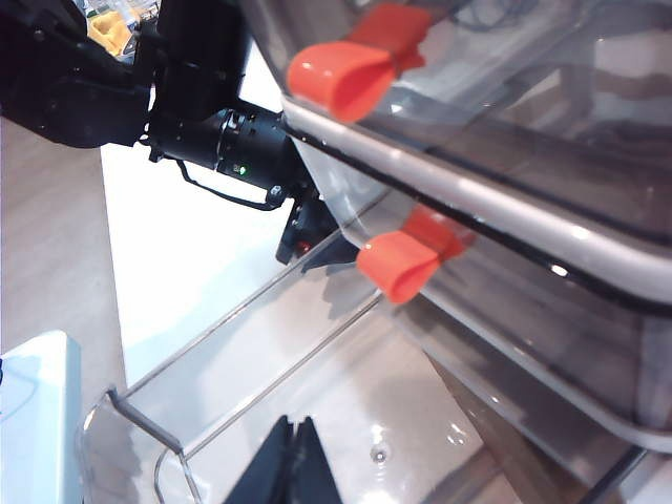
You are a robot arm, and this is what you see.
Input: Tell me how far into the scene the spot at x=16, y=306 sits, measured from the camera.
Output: 180.4 centimetres
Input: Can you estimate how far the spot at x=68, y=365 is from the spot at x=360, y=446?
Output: 30.2 centimetres
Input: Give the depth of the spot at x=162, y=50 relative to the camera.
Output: 27.2 centimetres
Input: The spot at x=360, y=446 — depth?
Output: 26.7 centimetres
